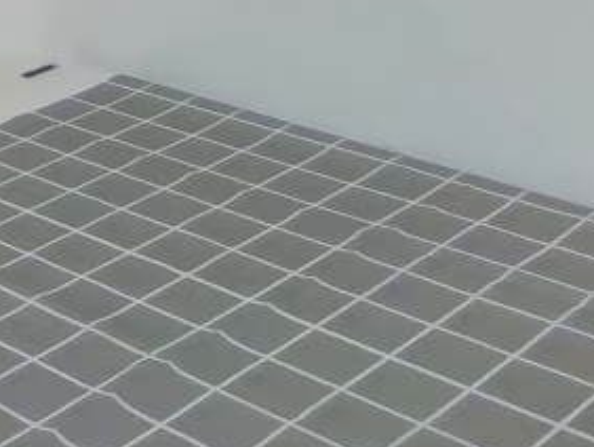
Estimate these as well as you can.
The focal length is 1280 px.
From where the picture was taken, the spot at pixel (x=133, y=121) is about 0.946 m away.
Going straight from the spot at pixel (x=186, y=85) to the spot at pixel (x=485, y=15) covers 0.278 m.
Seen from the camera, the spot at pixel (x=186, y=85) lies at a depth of 0.995 m.
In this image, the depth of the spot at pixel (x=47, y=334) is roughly 0.667 m.
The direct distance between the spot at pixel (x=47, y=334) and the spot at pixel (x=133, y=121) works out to 0.309 m.
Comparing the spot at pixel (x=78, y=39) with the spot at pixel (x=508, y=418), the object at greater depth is the spot at pixel (x=78, y=39).
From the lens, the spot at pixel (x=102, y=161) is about 0.880 m away.
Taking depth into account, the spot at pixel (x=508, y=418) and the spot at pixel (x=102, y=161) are 0.390 m apart.
